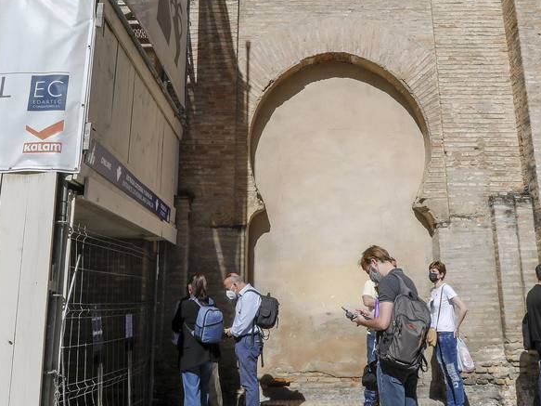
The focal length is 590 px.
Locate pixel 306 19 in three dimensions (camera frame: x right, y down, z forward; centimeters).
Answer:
(54, -271, 849)

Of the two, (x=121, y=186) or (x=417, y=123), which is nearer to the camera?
(x=121, y=186)

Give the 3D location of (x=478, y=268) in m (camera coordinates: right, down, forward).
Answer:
(2.67, 0.82, 7.56)

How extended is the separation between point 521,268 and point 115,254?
16.0 feet

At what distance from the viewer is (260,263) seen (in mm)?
8137

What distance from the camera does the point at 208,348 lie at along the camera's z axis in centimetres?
599

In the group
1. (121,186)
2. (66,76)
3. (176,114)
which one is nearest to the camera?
(66,76)

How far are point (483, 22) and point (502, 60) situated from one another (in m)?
0.65

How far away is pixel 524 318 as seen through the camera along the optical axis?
6393mm

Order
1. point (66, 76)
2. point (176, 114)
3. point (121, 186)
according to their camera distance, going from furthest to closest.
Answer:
point (176, 114) → point (121, 186) → point (66, 76)

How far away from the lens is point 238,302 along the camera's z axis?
6.26 metres

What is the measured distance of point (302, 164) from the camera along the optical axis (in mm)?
8354

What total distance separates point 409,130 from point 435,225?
58.0 inches

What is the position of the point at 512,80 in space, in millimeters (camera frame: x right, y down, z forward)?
(3402, -1725, 8051)

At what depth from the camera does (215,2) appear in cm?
847

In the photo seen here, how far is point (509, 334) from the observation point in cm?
729

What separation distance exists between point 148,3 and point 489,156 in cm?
490

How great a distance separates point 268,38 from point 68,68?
4.74 meters

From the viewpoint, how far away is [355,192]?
8254mm

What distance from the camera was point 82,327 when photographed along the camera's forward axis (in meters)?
5.97

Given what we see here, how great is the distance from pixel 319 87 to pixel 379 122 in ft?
3.32

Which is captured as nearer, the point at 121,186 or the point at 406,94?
the point at 121,186

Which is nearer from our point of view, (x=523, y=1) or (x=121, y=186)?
(x=121, y=186)
